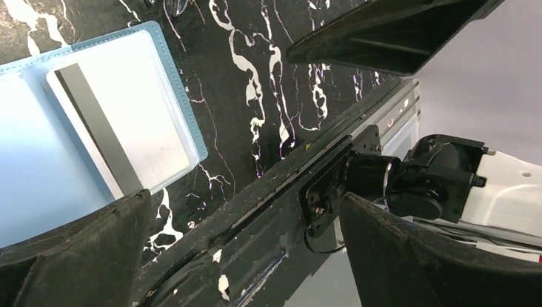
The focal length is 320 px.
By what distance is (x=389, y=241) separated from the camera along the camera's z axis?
0.099 m

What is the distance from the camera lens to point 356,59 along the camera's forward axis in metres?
0.202

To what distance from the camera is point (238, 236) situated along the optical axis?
0.982 feet

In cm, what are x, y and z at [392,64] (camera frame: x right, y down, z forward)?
(7.5, -5.5, 20.3)

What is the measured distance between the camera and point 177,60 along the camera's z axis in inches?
9.08

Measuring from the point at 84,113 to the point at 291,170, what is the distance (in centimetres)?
22.4

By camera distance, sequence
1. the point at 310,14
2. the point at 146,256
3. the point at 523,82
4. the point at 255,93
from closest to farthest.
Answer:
1. the point at 146,256
2. the point at 255,93
3. the point at 310,14
4. the point at 523,82

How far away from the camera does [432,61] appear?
583 millimetres

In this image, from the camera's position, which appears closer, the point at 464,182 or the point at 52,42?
the point at 52,42

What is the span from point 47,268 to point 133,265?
0.057 meters

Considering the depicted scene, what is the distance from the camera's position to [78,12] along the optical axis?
0.179 m

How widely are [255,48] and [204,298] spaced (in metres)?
0.226

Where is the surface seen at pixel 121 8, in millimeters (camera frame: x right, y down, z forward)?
(-95, -92, 197)

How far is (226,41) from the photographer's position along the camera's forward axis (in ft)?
0.870

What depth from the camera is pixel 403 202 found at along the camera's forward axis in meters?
0.348

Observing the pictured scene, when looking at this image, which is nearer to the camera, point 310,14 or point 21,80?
point 21,80

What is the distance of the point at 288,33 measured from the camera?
32.6cm

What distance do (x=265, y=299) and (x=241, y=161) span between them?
15.3 cm

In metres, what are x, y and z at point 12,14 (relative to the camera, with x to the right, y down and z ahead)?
(-0.132, -0.071, 0.155)

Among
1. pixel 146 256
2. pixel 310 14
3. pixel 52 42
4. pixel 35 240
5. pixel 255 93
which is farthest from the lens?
pixel 310 14

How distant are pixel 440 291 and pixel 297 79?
0.291m

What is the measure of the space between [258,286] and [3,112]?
26.0 centimetres

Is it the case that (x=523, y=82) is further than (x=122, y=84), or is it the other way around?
(x=523, y=82)
